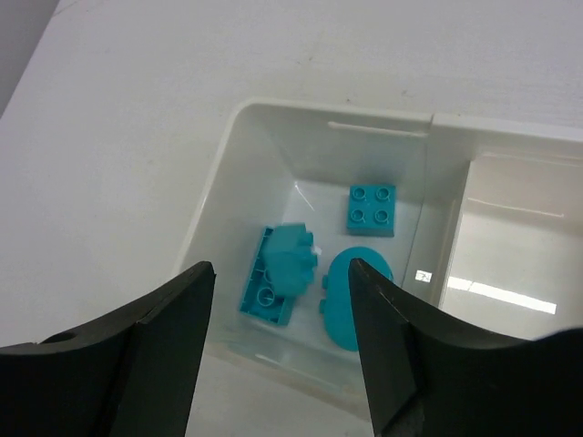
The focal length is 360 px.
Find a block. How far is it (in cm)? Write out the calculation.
Position in the image: (371, 202)
Opposite edges: (369, 235), (372, 184)
Size in the image = √((372 − 369)² + (235 − 184)²) = 51 px
True size ≈ 3.5 cm
Depth = focal length × true size ÷ size in the image = 360 × 3.5 ÷ 51 = 24.7 cm
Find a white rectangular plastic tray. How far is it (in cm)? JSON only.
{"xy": [488, 223], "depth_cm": 23.3}
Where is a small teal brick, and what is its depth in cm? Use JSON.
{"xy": [260, 302], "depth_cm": 24.5}
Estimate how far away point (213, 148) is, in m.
0.322
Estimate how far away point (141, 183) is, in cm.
33.6
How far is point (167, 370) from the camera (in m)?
0.094
